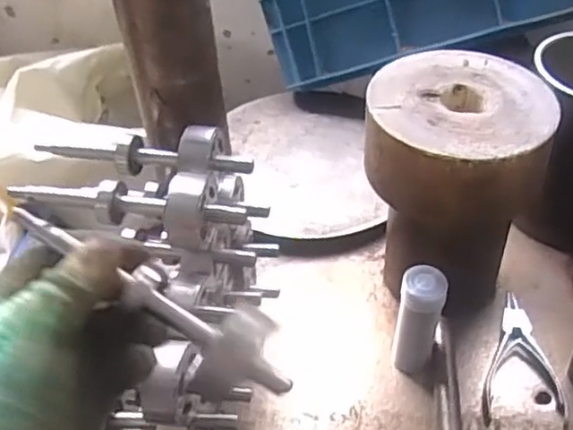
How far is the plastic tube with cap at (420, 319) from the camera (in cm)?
55.1
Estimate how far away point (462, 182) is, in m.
0.499
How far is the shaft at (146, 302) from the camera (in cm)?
32.8
